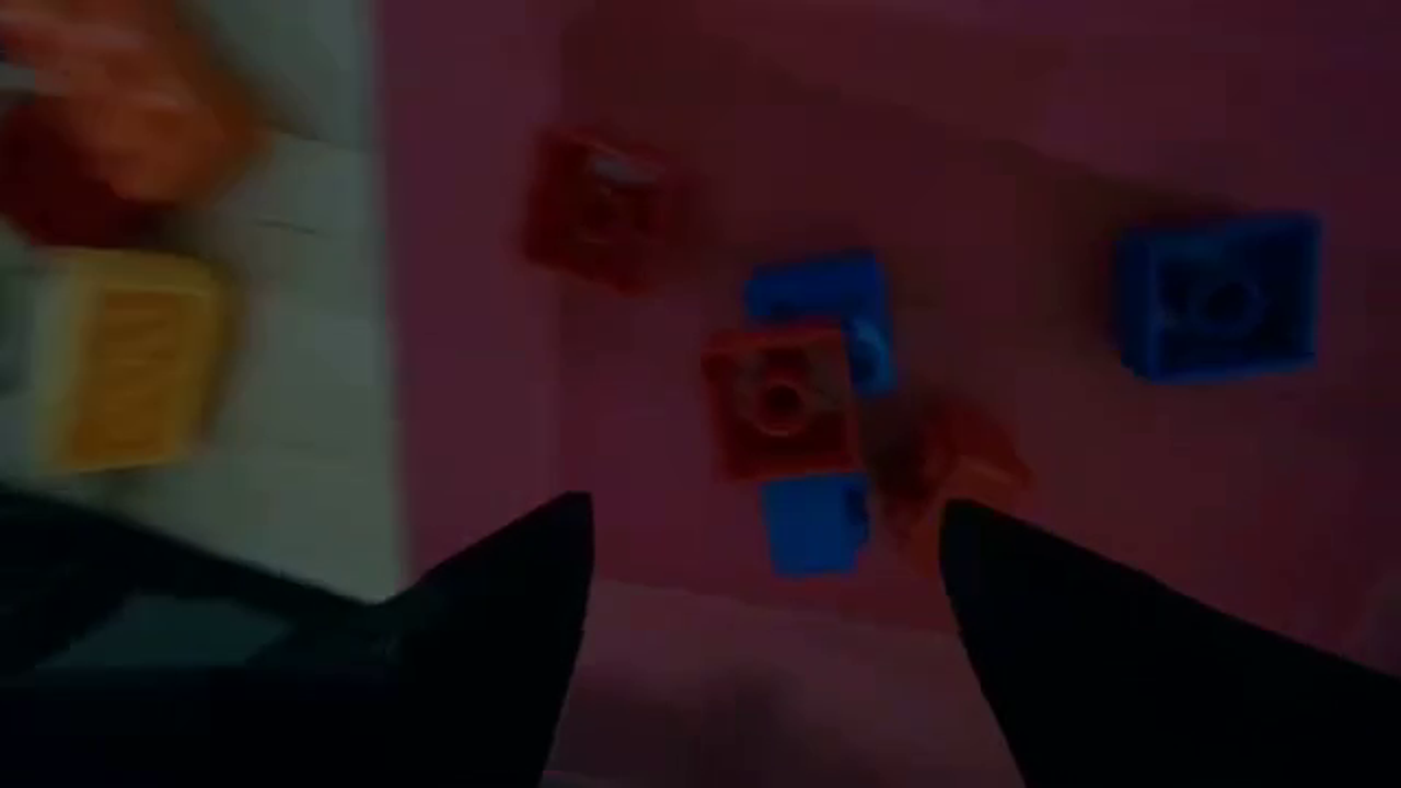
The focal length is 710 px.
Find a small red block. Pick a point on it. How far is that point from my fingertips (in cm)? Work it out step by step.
Where the fingertips would meet: pixel (775, 518), depth ≈ 10.9 cm
Small red block: pixel (776, 368), depth ≈ 15.6 cm
Ahead = object depth - fingertip depth = 15.6 - 10.9 = 4.7 cm
Right of the fingertips ≈ 0.5 cm
Down from the fingertips ≈ -2.5 cm
Total distance = √(ahead² + right² + down²) = √(4.7² + 0.5² + (-2.5)²) = 5.3 cm
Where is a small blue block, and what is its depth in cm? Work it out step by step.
Position in the image: (1213, 281)
Edge pixels: (1219, 224), (1219, 379)
Size in the image = 379 - 224 = 155 px
Physical size ≈ 3.4 cm
Distance from the camera = focal length · physical size / size in the image = 710 · 3.4 / 155 = 15.6 cm
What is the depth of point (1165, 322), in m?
0.160
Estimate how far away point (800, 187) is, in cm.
17.7
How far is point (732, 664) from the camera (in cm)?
23.3
